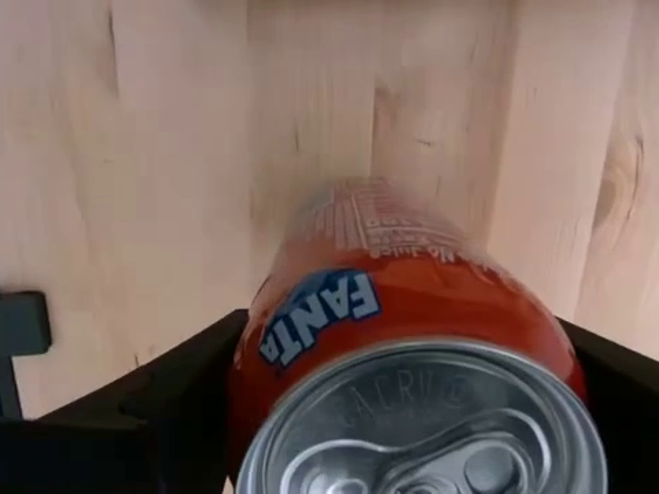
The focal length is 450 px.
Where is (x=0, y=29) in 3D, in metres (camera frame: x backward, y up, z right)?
(-0.152, 0.072, -0.108)

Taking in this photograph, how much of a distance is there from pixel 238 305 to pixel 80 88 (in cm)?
9.5

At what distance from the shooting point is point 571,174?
165mm

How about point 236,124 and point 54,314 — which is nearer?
point 236,124

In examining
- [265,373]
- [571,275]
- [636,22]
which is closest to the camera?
[265,373]

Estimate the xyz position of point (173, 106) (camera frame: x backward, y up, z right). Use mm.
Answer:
(-159, 50, -55)

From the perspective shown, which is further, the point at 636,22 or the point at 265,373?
the point at 636,22

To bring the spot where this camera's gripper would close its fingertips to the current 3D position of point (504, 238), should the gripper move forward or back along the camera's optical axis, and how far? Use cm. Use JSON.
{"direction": "forward", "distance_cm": 6.3}

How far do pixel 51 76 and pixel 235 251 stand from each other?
86 millimetres

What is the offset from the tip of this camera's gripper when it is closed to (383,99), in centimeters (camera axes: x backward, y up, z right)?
(-5.0, 7.2, 0.3)

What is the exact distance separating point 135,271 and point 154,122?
57 millimetres

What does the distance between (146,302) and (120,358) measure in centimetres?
2.9

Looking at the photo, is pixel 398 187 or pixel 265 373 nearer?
pixel 265 373

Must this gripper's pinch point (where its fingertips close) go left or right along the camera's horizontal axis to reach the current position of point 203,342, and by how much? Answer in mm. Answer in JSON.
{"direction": "left", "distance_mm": 40}

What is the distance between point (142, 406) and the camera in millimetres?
63

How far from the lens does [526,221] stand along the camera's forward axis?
0.557ft

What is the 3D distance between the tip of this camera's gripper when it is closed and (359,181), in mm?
68

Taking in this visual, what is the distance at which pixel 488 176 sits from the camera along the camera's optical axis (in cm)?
16.5

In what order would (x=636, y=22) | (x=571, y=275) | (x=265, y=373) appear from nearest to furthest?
1. (x=265, y=373)
2. (x=636, y=22)
3. (x=571, y=275)

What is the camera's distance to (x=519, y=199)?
0.167m

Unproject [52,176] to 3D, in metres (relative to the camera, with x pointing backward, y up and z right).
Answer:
(-0.167, 0.026, -0.100)

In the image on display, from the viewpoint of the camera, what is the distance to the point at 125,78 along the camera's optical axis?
15.7 centimetres

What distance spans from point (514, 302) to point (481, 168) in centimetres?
11.4

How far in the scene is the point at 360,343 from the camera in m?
0.056

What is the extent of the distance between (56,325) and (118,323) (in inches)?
0.97

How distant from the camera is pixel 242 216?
17.0 cm

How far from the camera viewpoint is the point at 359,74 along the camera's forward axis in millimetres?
156
